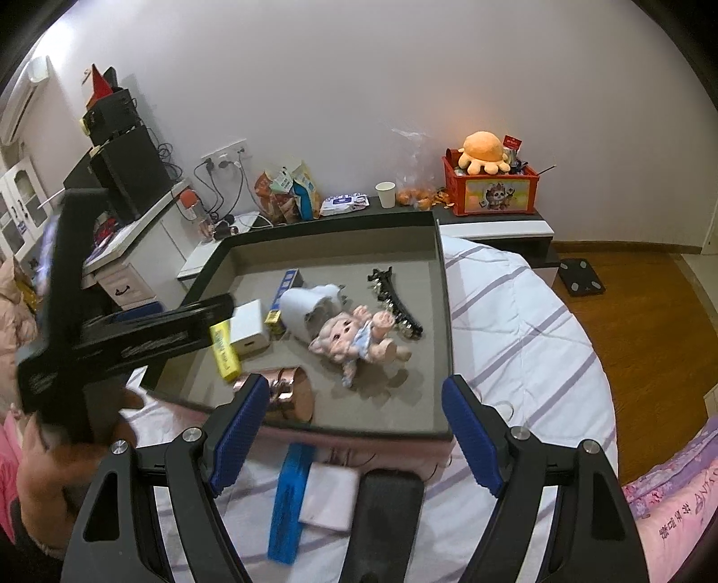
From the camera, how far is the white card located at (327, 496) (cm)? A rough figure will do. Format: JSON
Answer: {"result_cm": 16}
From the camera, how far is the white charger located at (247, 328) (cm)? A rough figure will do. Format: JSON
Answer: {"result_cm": 27}
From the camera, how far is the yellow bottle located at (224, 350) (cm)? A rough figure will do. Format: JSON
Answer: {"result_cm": 27}
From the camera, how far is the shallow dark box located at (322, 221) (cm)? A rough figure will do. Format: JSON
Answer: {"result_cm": 32}
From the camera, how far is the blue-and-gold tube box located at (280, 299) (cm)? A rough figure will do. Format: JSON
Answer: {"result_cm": 26}
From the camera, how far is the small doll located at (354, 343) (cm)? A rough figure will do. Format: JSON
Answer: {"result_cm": 21}
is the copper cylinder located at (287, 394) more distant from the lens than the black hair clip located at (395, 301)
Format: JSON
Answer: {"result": false}
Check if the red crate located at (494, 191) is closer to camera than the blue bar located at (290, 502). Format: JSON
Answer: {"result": false}
